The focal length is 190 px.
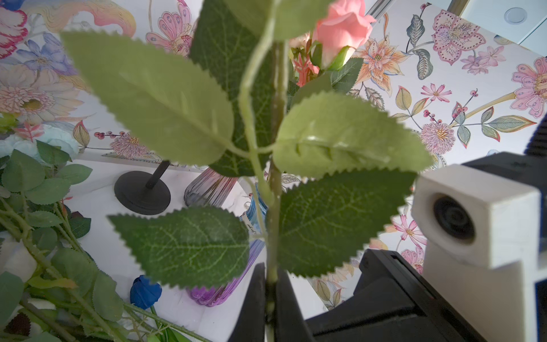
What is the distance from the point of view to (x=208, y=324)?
33.5cm

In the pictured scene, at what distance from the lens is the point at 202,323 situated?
1.081 feet

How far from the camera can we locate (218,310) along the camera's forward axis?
366mm

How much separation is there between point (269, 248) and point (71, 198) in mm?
410

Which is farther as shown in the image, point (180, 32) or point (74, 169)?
point (180, 32)

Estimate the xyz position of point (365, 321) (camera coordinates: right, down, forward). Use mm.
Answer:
(49, 75, 99)

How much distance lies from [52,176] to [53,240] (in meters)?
0.105

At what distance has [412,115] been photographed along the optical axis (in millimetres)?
656

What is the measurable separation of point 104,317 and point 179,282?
0.259 m

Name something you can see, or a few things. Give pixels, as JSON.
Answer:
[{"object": "long leafy stem", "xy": [273, 189]}]

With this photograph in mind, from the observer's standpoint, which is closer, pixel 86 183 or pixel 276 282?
pixel 276 282

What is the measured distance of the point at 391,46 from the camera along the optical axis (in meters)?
0.705

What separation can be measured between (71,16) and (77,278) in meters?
0.339

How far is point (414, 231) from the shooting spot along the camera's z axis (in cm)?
62.2

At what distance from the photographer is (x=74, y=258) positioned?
0.225 m

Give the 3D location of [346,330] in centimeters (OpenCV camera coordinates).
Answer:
(3.8, 7.7, 9.6)

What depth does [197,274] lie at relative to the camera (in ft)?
0.220

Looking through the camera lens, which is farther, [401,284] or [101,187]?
[101,187]
